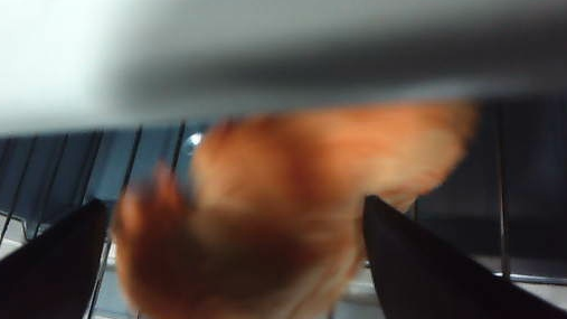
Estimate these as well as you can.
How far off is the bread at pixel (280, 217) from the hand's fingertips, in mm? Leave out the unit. 13
